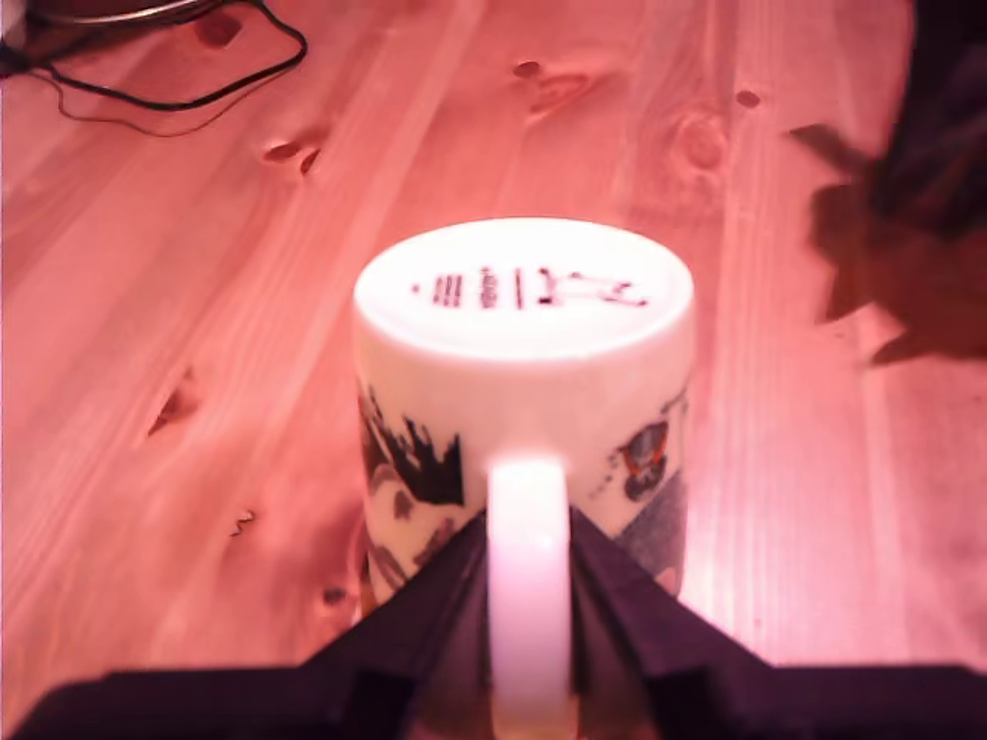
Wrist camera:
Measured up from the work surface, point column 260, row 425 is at 0 millimetres.
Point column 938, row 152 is 46 millimetres above the work surface.
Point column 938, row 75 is 68 millimetres above the work surface.
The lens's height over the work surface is 200 millimetres.
